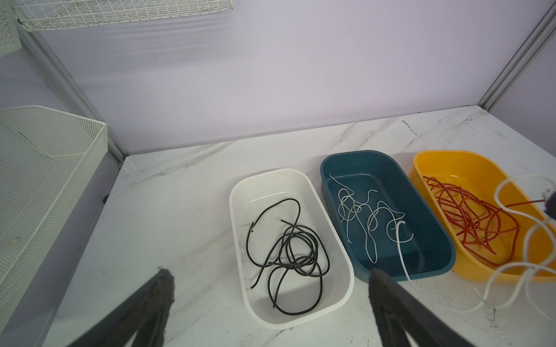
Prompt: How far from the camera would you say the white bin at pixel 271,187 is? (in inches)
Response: Maybe 16.9 in.

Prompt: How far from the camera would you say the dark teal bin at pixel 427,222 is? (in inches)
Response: Maybe 13.3 in.

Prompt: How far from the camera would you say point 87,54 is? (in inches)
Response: Maybe 16.4 in.

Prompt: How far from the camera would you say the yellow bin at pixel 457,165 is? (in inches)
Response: Maybe 17.4 in.

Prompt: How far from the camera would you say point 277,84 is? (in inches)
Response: Maybe 20.5 in.

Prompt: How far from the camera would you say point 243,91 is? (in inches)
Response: Maybe 20.6 in.

